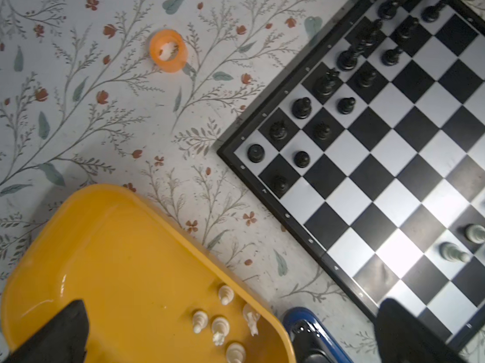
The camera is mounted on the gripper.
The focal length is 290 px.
Should someone behind the camera, looking the same way, grab the board near column 452, row 114 with their left or right hand to avoid reaching across their body?
Answer:
Right.
Would a gripper entering from the right border of the photo reach the yellow tray near column 110, row 256 sooner than one entering from the left border?
Answer:
No.
Would the board near column 452, row 114 mostly fit inside a crop of the image's left half?
Answer:
No.
If this photo were flipped left-to-right, on which side would the yellow tray near column 110, row 256 appear, right or left?
Answer:
Right.
